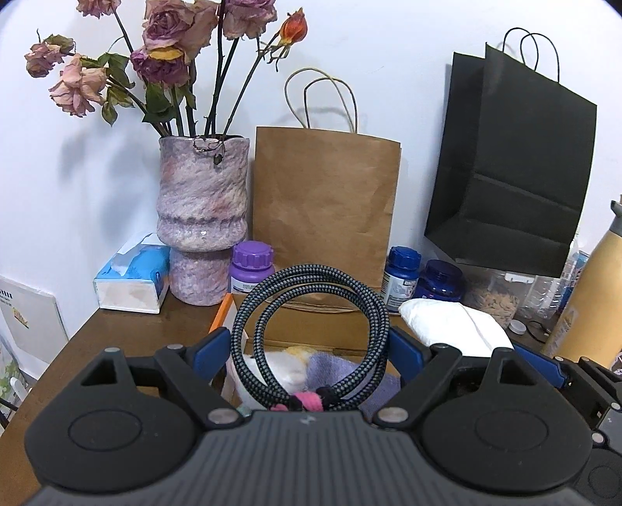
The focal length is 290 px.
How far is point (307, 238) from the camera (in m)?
0.398
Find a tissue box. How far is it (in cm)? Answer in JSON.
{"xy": [132, 281], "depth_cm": 33.7}
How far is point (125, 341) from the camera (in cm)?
30.3
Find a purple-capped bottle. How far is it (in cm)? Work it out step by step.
Position in the image: (251, 266)
Edge pixels: (230, 268), (273, 265)
Apparent span = √((273 − 230)² + (268 − 265)²) = 43 px
Actual span ≈ 5.7 cm
Distance from the camera = focal length × actual span / apparent span = 290 × 5.7 / 43 = 38.4 cm
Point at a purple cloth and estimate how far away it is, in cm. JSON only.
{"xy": [327, 369], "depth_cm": 22.8}
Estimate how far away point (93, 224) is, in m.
0.466
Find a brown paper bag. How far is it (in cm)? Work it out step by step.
Position in the image: (322, 187)
Edge pixels: (254, 165), (395, 186)
Apparent span = √((395 − 254)² + (186 − 165)²) = 143 px
Actual span ≈ 20.0 cm
Distance from the camera = focal length × actual span / apparent span = 290 × 20.0 / 143 = 40.6 cm
